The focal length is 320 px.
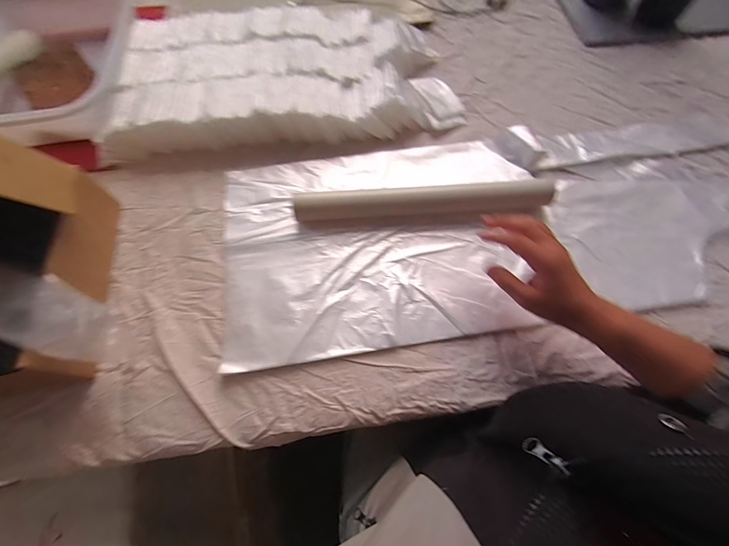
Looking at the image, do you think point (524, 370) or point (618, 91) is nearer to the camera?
point (524, 370)

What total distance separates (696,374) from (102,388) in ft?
2.01

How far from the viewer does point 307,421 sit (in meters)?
0.37

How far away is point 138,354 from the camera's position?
389mm

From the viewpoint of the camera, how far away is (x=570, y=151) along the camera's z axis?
0.50 meters

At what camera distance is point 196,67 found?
1.674ft

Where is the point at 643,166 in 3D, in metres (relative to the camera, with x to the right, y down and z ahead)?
(0.429, -0.164, 0.490)

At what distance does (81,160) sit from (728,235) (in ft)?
3.07

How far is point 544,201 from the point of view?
0.44m

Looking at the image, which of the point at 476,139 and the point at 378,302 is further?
the point at 476,139

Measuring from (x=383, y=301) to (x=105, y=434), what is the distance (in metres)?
0.35

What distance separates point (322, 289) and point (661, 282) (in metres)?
0.43

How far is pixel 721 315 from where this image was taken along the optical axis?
403 mm

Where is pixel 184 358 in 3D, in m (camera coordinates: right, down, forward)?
(-0.216, 0.103, 0.381)

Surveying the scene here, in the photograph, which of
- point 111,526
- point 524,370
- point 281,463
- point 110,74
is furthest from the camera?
point 281,463

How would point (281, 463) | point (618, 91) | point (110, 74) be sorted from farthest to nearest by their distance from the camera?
point (281, 463) → point (618, 91) → point (110, 74)

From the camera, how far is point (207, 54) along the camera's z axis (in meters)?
0.53

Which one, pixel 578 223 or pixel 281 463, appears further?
pixel 281 463

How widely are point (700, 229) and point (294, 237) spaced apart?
21.97 inches

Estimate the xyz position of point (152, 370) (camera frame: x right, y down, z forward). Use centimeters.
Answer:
(-25.1, 11.6, 37.8)

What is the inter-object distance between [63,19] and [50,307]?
60.9 centimetres

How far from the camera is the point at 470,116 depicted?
1.793 feet

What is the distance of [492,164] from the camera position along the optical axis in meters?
0.50
